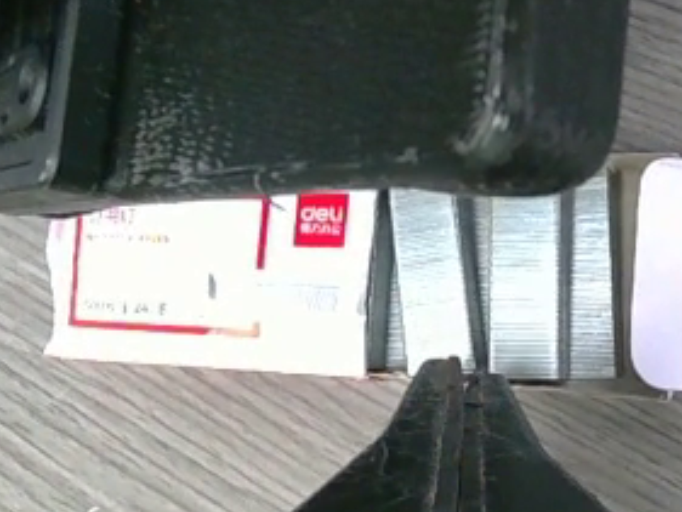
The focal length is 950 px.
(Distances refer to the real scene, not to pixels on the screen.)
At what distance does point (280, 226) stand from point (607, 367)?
0.062 meters

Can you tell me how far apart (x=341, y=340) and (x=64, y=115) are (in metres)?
0.083

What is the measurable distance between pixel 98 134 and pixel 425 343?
82mm

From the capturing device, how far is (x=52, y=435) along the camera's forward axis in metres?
0.205

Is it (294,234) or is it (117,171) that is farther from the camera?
(294,234)

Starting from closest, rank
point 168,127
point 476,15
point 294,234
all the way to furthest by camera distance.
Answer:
point 476,15 < point 168,127 < point 294,234

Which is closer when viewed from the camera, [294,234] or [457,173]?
[457,173]

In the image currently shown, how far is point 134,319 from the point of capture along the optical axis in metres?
0.184

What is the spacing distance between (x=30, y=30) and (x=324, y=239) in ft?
0.247

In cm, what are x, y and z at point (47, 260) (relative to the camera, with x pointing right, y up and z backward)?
(-6.1, -0.1, -21.0)

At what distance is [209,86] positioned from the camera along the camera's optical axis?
0.080 m

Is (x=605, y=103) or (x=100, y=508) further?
(x=100, y=508)

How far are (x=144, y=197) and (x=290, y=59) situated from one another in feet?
0.090

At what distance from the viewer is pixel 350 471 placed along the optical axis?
0.101 m

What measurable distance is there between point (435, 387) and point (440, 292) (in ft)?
0.095

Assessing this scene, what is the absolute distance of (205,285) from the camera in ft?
0.582

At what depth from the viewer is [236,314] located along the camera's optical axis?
6.85 inches

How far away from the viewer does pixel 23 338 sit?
0.211m

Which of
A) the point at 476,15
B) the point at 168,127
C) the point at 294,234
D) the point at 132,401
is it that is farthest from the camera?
the point at 132,401

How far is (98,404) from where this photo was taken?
0.201 metres

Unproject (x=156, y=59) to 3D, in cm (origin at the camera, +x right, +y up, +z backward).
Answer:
(-1.6, 1.8, -9.0)

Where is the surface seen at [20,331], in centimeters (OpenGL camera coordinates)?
(-6.7, -1.6, -21.1)

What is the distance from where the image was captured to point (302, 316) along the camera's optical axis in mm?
168
